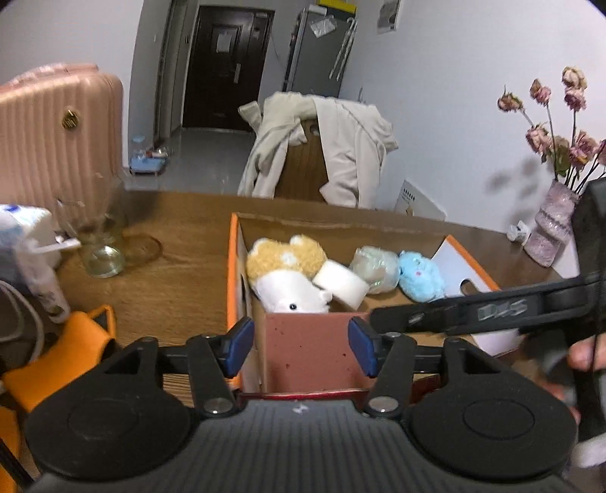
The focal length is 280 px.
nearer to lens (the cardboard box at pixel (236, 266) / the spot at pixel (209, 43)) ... The cardboard box at pixel (236, 266)
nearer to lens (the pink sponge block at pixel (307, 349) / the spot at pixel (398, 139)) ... The pink sponge block at pixel (307, 349)
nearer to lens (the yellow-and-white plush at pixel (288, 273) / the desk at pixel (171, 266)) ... The yellow-and-white plush
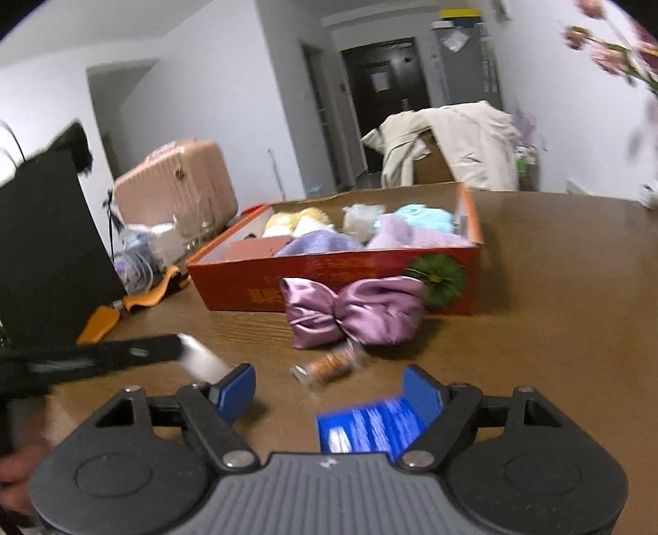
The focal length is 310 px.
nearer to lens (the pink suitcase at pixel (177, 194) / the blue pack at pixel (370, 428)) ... The blue pack
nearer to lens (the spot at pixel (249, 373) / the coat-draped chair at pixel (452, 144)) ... The spot at pixel (249, 373)
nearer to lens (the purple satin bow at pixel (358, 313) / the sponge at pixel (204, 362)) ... The sponge
